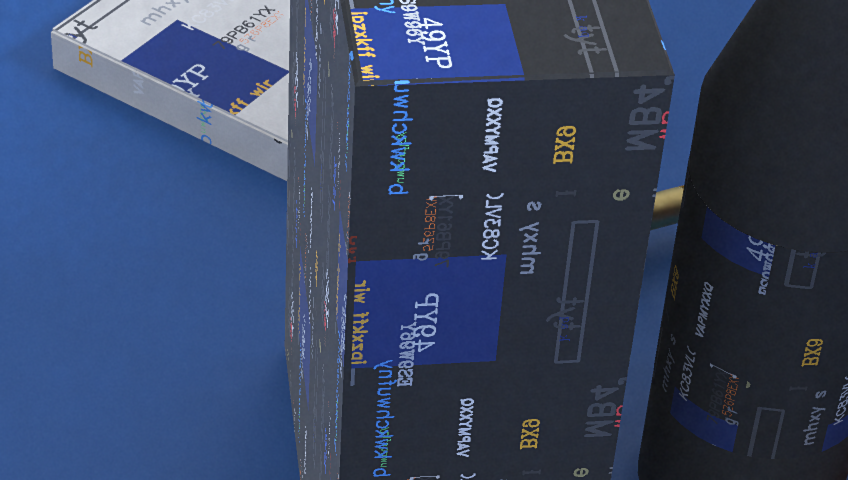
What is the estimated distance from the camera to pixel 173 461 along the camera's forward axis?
645 mm

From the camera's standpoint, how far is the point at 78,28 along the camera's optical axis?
0.78 meters

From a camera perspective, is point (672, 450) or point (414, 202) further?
point (672, 450)

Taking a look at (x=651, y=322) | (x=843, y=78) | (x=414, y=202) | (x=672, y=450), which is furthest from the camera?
(x=651, y=322)

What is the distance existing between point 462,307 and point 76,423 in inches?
8.24

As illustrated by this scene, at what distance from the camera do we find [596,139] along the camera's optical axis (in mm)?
455

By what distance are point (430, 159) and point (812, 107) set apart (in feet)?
0.40

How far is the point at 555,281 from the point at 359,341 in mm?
45

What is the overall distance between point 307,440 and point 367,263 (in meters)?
0.15

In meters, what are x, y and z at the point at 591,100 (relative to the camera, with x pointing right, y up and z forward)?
(0.034, 0.028, 0.448)

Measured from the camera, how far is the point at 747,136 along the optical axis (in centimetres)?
54.3

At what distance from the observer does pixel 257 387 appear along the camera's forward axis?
0.67 meters

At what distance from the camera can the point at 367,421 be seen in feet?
1.65

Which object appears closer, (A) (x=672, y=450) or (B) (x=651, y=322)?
(A) (x=672, y=450)

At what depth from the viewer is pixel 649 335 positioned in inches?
27.41

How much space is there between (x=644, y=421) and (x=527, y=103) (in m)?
0.24

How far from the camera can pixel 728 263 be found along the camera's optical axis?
1.860 feet

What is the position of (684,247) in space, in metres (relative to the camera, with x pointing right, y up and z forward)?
(0.069, -0.002, 0.584)

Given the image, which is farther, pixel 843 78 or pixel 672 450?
pixel 672 450

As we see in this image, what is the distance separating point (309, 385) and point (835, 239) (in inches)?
5.66

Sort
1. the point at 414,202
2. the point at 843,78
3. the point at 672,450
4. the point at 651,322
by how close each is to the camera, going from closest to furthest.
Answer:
the point at 414,202 < the point at 843,78 < the point at 672,450 < the point at 651,322

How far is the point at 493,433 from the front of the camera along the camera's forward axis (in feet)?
1.67

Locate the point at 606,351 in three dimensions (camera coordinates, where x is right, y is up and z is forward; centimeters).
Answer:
(4.1, -2.5, 49.6)
